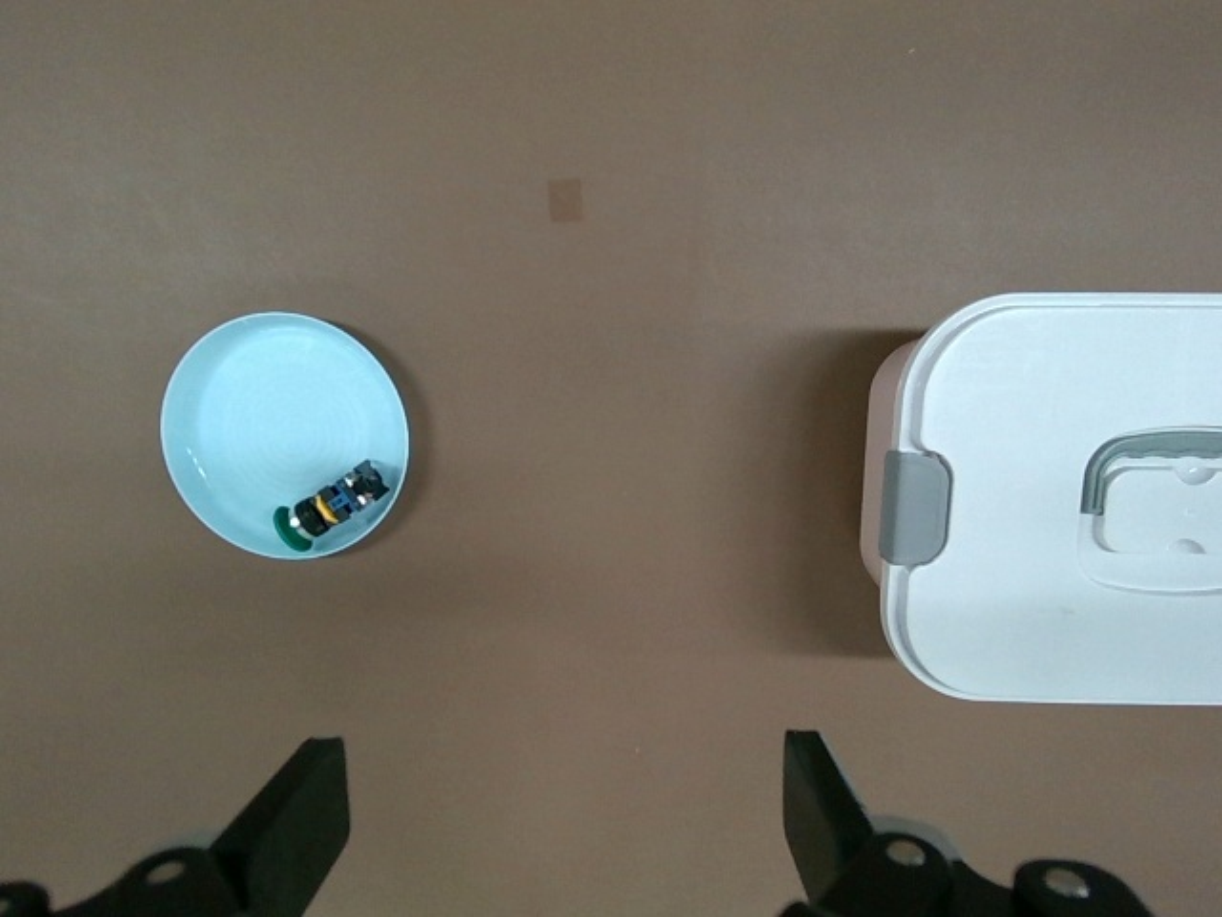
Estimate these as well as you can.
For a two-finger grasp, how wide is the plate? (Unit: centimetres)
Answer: 18.8
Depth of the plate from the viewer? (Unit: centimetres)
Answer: 56.0
